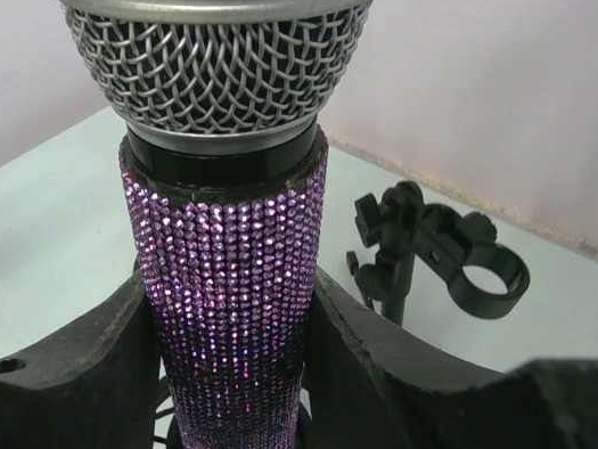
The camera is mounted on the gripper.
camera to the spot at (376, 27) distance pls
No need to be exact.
Depth: 0.49 metres.
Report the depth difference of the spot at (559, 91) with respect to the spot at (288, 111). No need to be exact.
0.34 metres farther.
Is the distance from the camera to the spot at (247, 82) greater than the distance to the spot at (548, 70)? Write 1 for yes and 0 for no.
0
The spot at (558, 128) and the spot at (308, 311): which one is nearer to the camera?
Looks like the spot at (308, 311).
